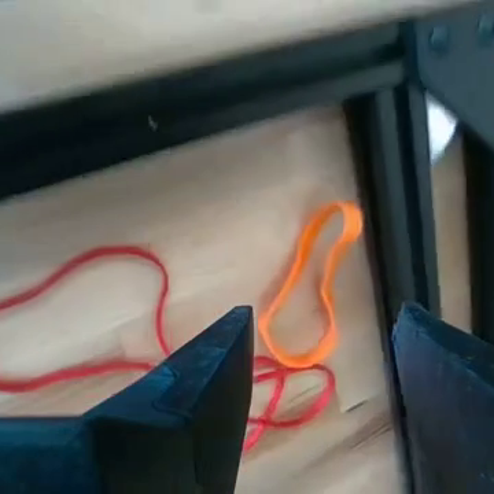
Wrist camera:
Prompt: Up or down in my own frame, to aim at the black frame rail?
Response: Up.

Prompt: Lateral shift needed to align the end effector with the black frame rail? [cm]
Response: 5 cm right.

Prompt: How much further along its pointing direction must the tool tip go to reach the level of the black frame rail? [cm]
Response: 7 cm.

